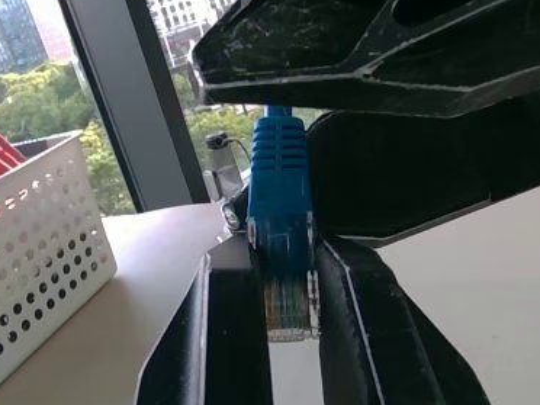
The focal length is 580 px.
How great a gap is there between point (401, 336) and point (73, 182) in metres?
0.447

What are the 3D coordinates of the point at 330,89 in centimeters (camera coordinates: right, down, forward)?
(0.7, -1.4, 7.2)

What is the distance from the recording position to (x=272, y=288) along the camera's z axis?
3.74 inches

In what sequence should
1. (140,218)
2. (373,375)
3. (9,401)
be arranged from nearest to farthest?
(373,375)
(9,401)
(140,218)

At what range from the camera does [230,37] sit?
0.266ft

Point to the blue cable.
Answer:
(283, 186)

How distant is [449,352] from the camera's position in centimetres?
6.7

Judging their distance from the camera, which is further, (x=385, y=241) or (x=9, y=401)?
(x=9, y=401)

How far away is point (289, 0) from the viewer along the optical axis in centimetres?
8.1

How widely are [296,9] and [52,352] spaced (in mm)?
401

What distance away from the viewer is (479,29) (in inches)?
2.65

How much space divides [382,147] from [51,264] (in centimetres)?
38.3

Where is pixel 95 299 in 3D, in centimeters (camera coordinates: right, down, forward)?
(-15.0, 8.3, 47.9)

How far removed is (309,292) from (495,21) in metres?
0.048

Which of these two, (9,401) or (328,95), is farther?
(9,401)

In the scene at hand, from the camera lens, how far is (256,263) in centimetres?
8.6

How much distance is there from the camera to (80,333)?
43.2cm

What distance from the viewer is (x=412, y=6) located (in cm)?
7.2
